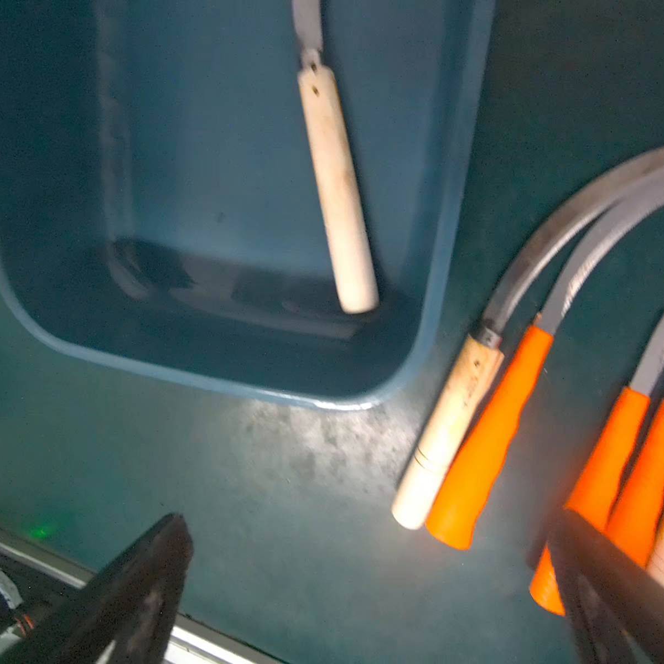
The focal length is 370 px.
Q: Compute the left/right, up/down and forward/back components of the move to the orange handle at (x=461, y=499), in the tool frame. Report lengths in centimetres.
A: right 6.7, down 11.0, forward 10.6
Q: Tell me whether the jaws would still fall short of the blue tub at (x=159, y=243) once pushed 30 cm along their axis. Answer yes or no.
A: no
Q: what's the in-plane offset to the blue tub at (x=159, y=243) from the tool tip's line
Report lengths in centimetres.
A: left 13.9, up 2.2
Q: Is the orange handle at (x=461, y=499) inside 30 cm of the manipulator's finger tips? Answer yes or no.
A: yes
